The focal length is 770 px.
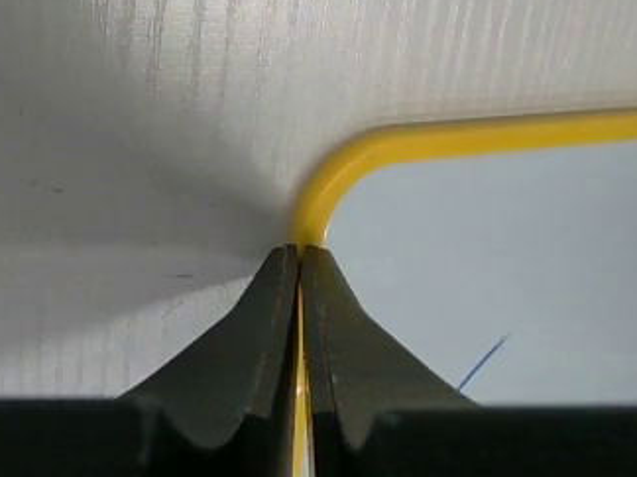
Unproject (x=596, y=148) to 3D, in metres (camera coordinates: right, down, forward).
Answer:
(0.065, -0.021, 0.179)

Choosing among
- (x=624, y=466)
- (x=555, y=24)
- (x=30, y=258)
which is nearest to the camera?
(x=624, y=466)

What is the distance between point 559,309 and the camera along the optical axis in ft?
0.65

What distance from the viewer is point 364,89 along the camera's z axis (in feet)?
0.48

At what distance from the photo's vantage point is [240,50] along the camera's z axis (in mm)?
133

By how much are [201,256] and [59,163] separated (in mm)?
33

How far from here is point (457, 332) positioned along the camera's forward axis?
185mm

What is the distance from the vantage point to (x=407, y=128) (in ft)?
0.51

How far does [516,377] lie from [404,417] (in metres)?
0.17

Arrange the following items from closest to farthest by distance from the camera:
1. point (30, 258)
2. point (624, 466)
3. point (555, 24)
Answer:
1. point (624, 466)
2. point (30, 258)
3. point (555, 24)

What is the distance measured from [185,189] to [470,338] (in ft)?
0.28

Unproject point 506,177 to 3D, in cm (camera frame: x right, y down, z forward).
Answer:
(4.1, -1.4, 17.1)

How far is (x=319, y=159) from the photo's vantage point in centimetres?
14.9

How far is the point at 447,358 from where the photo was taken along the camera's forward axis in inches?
7.37

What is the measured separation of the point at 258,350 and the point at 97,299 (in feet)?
0.19

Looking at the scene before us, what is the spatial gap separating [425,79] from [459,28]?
0.039 feet

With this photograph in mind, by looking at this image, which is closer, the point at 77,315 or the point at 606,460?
the point at 606,460

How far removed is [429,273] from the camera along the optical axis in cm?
17.3

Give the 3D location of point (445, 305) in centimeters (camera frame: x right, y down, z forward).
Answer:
(2.9, 1.5, 18.0)

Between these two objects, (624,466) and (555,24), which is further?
(555,24)

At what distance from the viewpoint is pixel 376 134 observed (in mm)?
152

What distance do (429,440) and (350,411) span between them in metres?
0.04
